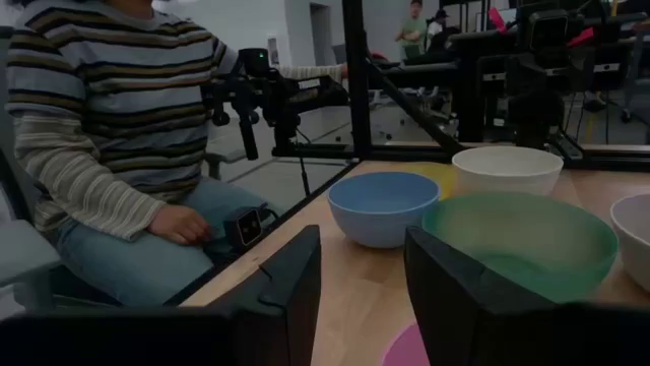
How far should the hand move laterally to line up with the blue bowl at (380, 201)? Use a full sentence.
The TCP must translate sideways to align with the blue bowl at (380, 201), by 71 millimeters to the right.
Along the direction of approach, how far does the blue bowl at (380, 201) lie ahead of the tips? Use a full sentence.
Along the tool axis, the blue bowl at (380, 201) sits beyond the tool tip by 372 millimeters.
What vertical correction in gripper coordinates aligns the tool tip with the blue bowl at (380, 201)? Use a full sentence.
The up/down move of the end effector in its own frame that lines it up with the blue bowl at (380, 201) is 149 millimeters down.
